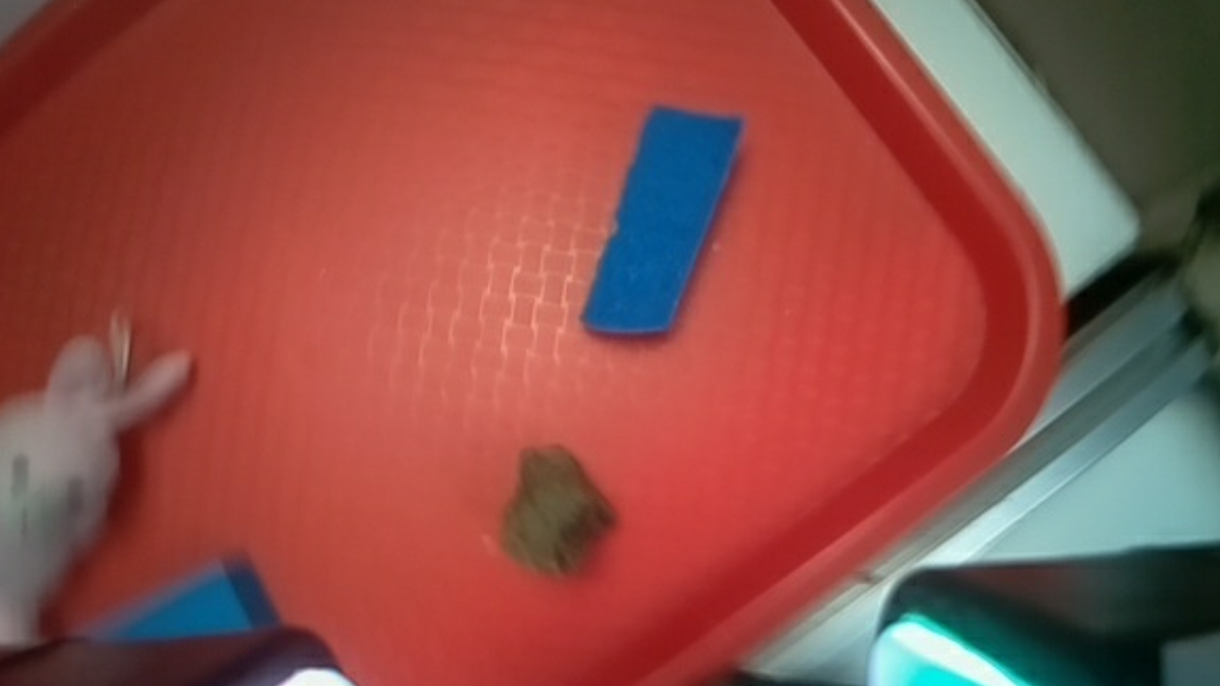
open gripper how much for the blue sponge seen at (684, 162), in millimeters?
27
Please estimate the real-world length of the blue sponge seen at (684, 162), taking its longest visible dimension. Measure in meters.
0.071
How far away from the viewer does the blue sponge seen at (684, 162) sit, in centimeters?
21.0
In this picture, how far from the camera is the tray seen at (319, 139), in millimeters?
222
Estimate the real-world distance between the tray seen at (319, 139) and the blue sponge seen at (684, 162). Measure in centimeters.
11.9
